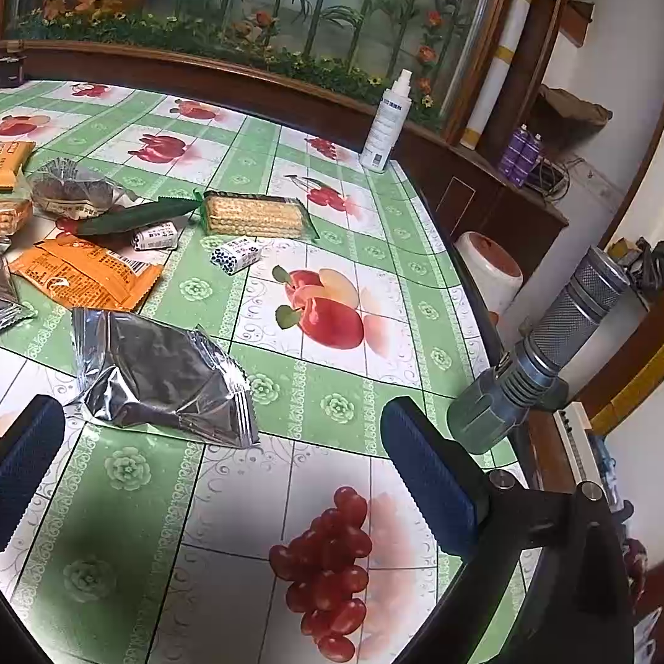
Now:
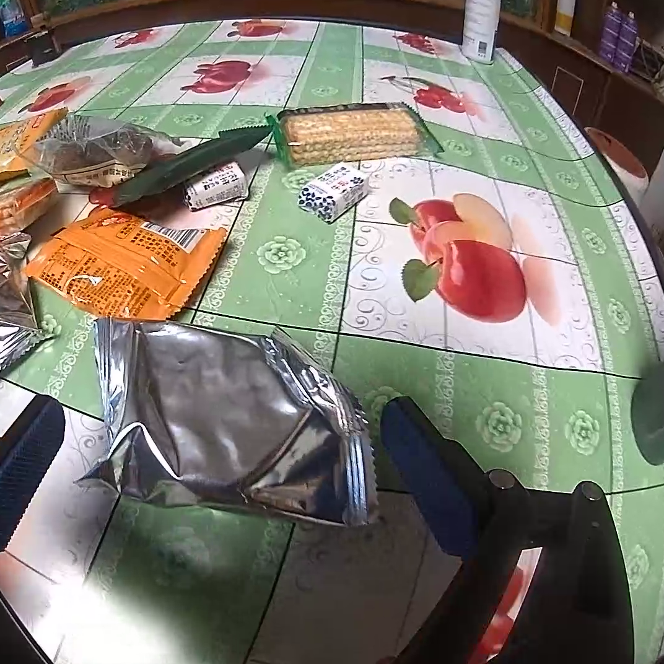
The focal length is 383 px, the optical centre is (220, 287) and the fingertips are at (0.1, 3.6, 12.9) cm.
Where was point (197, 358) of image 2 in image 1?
[149, 336]
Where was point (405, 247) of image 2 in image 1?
[280, 296]
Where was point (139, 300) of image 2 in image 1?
[103, 301]
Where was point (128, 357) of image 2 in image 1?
[103, 330]
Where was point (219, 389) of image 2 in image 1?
[163, 355]
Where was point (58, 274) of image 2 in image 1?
[41, 273]
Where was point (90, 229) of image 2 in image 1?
[66, 247]
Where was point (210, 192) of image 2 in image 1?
[153, 239]
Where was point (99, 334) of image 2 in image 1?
[75, 318]
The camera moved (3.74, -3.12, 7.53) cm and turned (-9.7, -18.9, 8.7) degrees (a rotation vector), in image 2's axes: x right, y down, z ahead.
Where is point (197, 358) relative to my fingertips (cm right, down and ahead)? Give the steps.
Same point in image 1: (149, 336)
Lens distortion: small
Corrected for the turn = (149, 336) rotated by (9.7, 18.9, -8.7) degrees = (280, 271)
Shift in y = 271 - 358 = -87 px
Pixels from centre = 271 - 287 = -16 px
Depth = (focal length × move down - pixels from centre × move ahead) / shift = (383 × (-3.12) - (-16) × 7.53) / (-87) = (-1194.96 - (-120.48)) / (-87) = -1074.48 / (-87) = 12.4 cm
Right of the camera = (x - centre x) × depth / focal length = (197 - 220) × 12.4 / 383 = -0.7 cm
Down from the camera = (y - centre y) × depth / focal length = (358 - 287) × 12.4 / 383 = 2.3 cm
Offset = (right, down, depth) - fingertips = (-0.7, 2.3, 12.4) - (0.1, 3.6, 12.9) = (-0.8, -1.3, -0.5) cm
Would closing now pinch that exact spot? maybe
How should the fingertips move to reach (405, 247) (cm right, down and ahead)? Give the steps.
Same point in image 1: (280, 296)
Lens distortion: too large to triangulate
Depth by eye ≈ 16.7 cm
Right of the camera ≈ 8.8 cm
Down from the camera ≈ -1.9 cm
Offset = (right, down, depth) - fingertips = (8.8, -1.9, 16.7) - (0.1, 3.6, 12.9) = (8.7, -5.5, 3.8) cm
Would closing now pinch that exact spot? no
